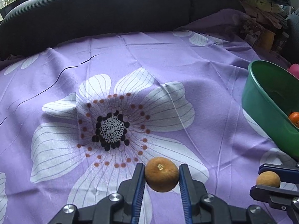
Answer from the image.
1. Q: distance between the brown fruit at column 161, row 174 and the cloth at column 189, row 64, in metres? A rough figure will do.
The distance is about 0.28 metres.
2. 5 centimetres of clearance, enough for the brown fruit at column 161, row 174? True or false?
true
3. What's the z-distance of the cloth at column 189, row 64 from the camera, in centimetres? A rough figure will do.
Close to 32 centimetres.
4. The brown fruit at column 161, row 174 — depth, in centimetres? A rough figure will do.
The brown fruit at column 161, row 174 sits about 11 centimetres away.
